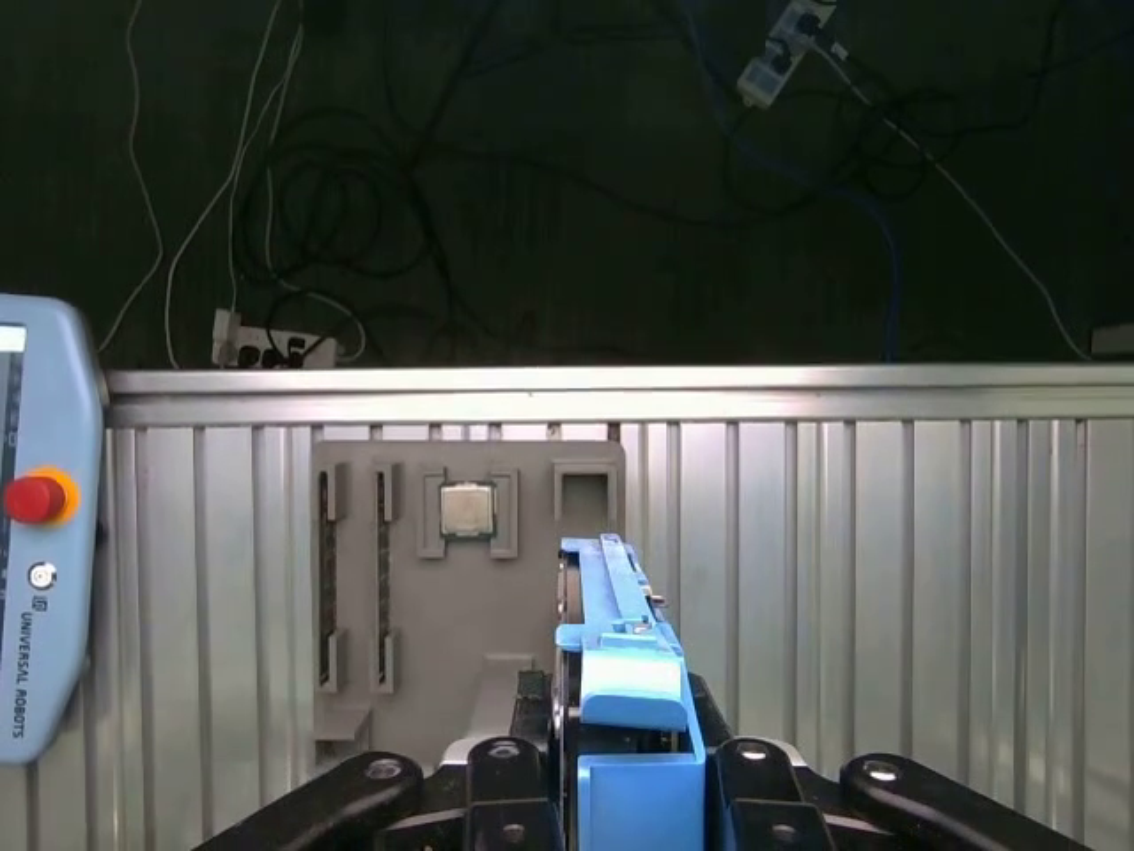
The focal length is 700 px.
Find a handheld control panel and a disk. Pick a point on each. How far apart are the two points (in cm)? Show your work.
Handheld control panel: at (43, 548), depth ≈ 43.1 cm
Disk: at (612, 601), depth ≈ 17.3 cm
Difference in the image plane ≈ 33.8 cm
Depth difference = 43.1 - 17.3 = 25.8 cm
Distance = √(difference in the image plane² + depth difference²) = √(33.8² + 25.8²) = 42.5 cm
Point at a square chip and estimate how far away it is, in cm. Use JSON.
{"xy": [468, 511], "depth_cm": 44.9}
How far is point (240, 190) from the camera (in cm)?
128.0
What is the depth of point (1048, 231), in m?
1.314
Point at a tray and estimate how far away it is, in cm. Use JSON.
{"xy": [472, 621], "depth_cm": 46.2}
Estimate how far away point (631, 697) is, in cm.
12.1
